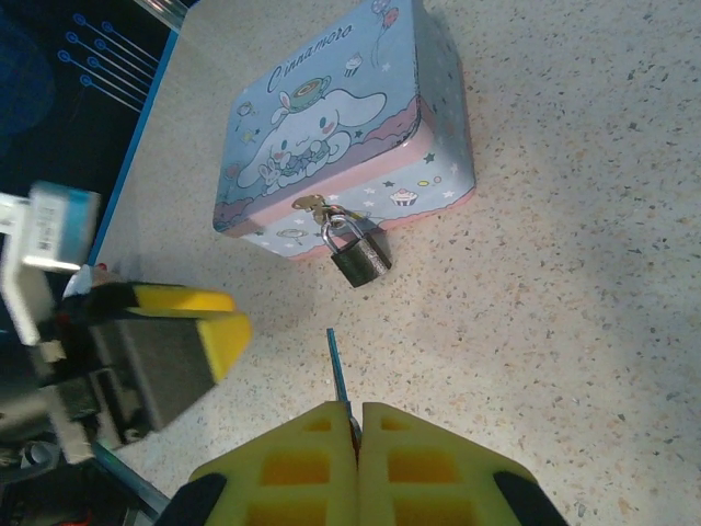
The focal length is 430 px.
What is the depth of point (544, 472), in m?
0.195
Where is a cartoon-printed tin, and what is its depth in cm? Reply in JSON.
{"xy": [340, 143], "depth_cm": 24.6}
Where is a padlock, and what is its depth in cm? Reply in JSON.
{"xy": [358, 254], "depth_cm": 27.8}
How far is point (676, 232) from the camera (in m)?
0.192
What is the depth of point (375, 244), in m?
0.283
